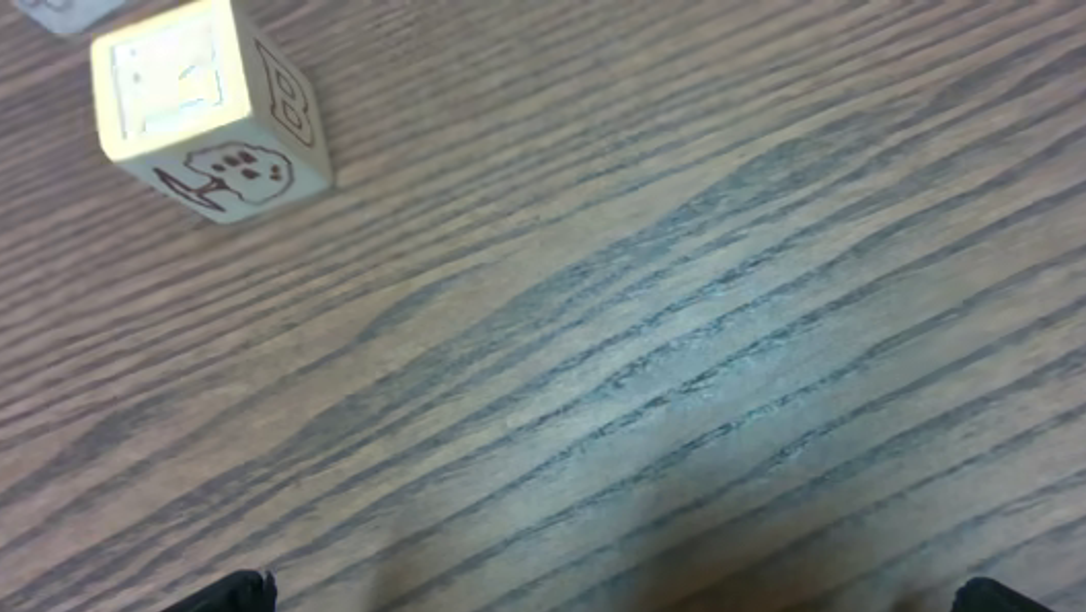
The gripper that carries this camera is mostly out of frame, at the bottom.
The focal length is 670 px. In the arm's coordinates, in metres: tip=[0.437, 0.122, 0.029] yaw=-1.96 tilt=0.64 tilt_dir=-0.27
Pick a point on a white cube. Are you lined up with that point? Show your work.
White cube: pixel (208, 105)
Where the gripper would land, going straight down: (647, 582)
Gap right in the picture ≈ -0.083 m
Gap up in the picture ≈ 0.089 m
Picture right, in the arm's axes = (cos(yaw), sin(yaw)) = (cos(-1.96), sin(-1.96)) = (-0.379, -0.925)
Picture up, in the arm's axes = (-sin(yaw), cos(yaw)) = (0.925, -0.379)
Move = gap right · picture right + gap up · picture up = -0.083 · (-0.379, -0.925) + 0.089 · (0.925, -0.379) = (0.114, 0.043) m
Goal = tip + move = (0.437, 0.122) + (0.114, 0.043) = (0.551, 0.165) m
Distance to move = √(0.114² + 0.043²) = 0.122 m
Lined up (within 0.02 m)? 0.122 ≥ 0.02, so no
